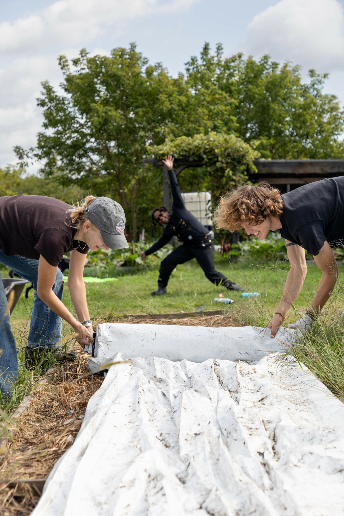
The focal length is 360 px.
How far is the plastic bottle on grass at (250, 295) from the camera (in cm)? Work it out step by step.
Edge pixels: (241, 295), (260, 295)
Real size ≈ 18.8 cm
Size in the image = 260 - 241 = 19 px
Depth = focal length * real size / size in the image = 360 * 18.8 / 19 = 356.2 cm
